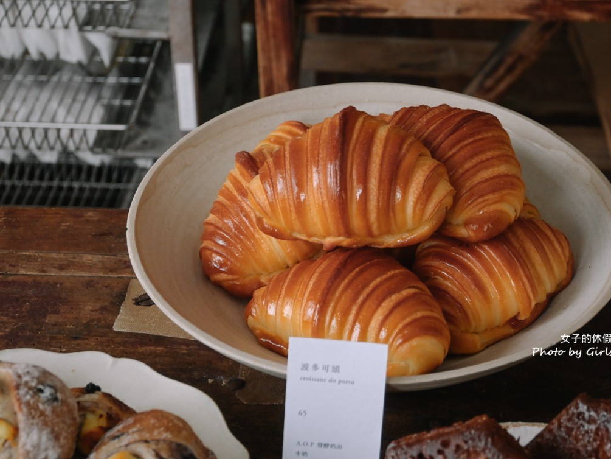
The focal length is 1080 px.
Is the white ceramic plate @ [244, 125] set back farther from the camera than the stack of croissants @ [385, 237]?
yes

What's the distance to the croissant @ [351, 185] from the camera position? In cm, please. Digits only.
65.4

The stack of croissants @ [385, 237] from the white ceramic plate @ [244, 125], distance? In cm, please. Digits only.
18.1

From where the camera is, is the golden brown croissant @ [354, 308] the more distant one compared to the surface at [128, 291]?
no

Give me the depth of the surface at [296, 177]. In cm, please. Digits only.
66.1

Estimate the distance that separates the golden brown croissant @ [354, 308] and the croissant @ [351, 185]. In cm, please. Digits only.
7.5

